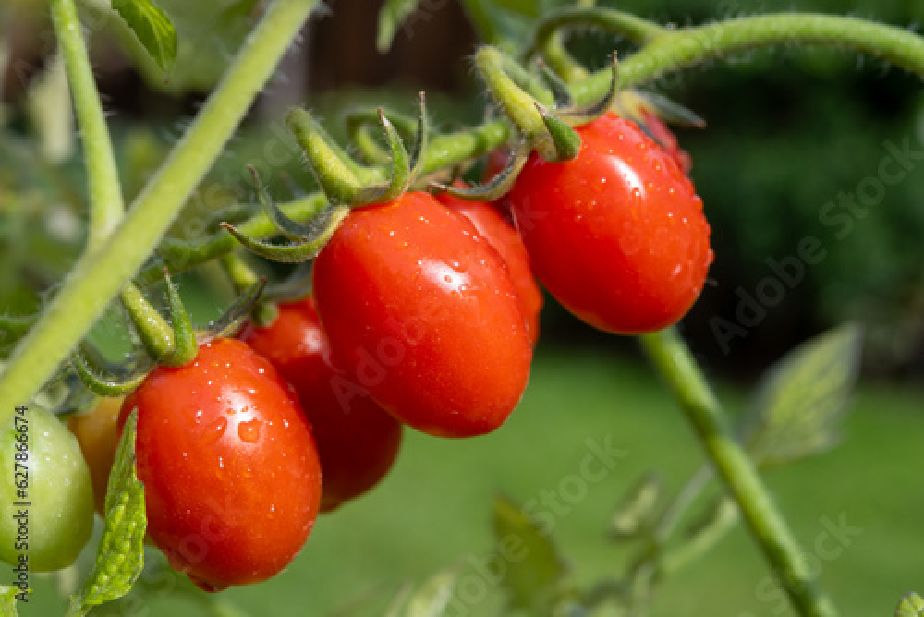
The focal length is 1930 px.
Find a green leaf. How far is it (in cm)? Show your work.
Pixel: (804, 399)
Endpoints: (758, 462), (856, 327)
Size in pixels = sqrt((856 - 758)**2 + (462 - 327)**2) = 167 px
Actual size ~ 4.6 cm
Distance = focal length * actual size / size in pixels = 1930 * 4.6 / 167 = 53.2 cm
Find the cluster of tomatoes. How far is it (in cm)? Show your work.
Pixel: (405, 346)
Endpoints: (150, 507), (682, 169)
Size in pixels = sqrt((682 - 150)**2 + (507 - 169)**2) = 630 px
Actual size ~ 11.6 cm
Distance = focal length * actual size / size in pixels = 1930 * 11.6 / 630 = 35.5 cm
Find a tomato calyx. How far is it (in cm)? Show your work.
Pixel: (352, 170)
Endpoints: (305, 156), (422, 167)
Size in pixels = sqrt((422 - 305)**2 + (167 - 156)**2) = 118 px
Actual size ~ 2.2 cm
Distance = focal length * actual size / size in pixels = 1930 * 2.2 / 118 = 36.0 cm
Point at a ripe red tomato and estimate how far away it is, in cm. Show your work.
Pixel: (226, 466)
Endpoints: (204, 346), (246, 582)
Size in pixels = sqrt((246 - 204)**2 + (582 - 346)**2) = 240 px
Actual size ~ 4.3 cm
Distance = focal length * actual size / size in pixels = 1930 * 4.3 / 240 = 34.6 cm
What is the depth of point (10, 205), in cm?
61.4
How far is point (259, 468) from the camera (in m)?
0.348
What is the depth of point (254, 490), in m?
0.348
